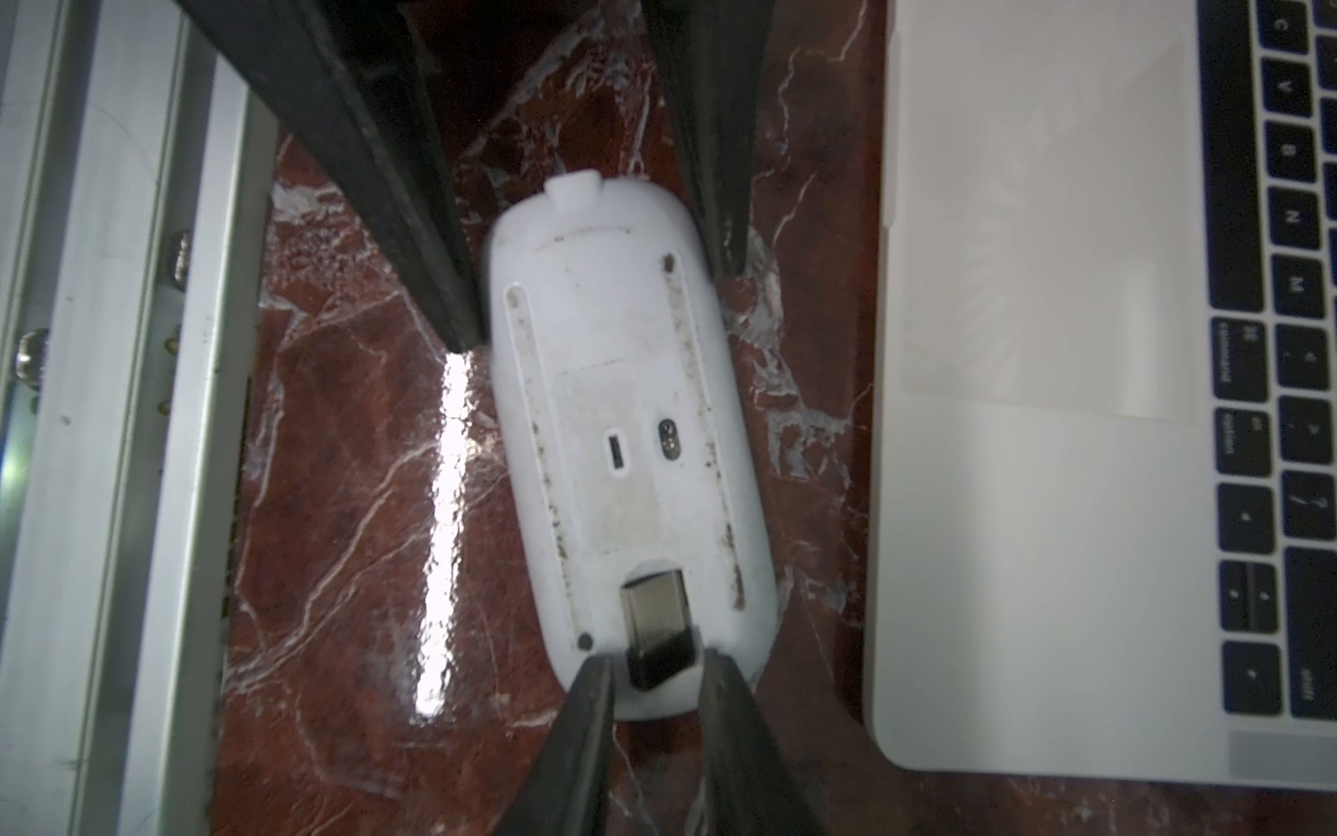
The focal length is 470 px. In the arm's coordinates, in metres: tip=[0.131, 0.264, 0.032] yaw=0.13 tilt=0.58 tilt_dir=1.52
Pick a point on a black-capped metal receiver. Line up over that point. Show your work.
Black-capped metal receiver: at (655, 616)
Going straight down, the gripper lands at: (660, 679)
Error right in the image ~ 0.000 m
Error up in the image ~ 0.012 m
Image right, in the arm's axes = (cos(yaw), sin(yaw)) = (cos(0.13), sin(0.13)) = (0.992, 0.130)
Image up, in the arm's axes = (-sin(yaw), cos(yaw)) = (-0.130, 0.992)
Move = error right * image right + error up * image up = 0.000 * (0.992, 0.130) + 0.012 * (-0.130, 0.992) = (-0.002, 0.012) m
Target = tip + move = (0.131, 0.264) + (-0.002, 0.012) = (0.129, 0.276) m
Distance to move = sqrt((-0.002)**2 + 0.012**2) = 0.012 m
Already lined up (within 0.02 m)? 0.012 < 0.02, so yes
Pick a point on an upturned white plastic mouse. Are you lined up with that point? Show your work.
Upturned white plastic mouse: at (622, 405)
Going straight down, the gripper lands at: (660, 679)
Error right in the image ~ -0.008 m
Error up in the image ~ 0.053 m
Image right, in the arm's axes = (cos(yaw), sin(yaw)) = (cos(0.13), sin(0.13)) = (0.992, 0.130)
Image up, in the arm's axes = (-sin(yaw), cos(yaw)) = (-0.130, 0.992)
Move = error right * image right + error up * image up = -0.008 * (0.992, 0.130) + 0.053 * (-0.130, 0.992) = (-0.015, 0.052) m
Target = tip + move = (0.131, 0.264) + (-0.015, 0.052) = (0.116, 0.316) m
Distance to move = sqrt((-0.015)**2 + 0.052**2) = 0.054 m
Lined up (within 0.02 m)? 0.054 >= 0.02, so no
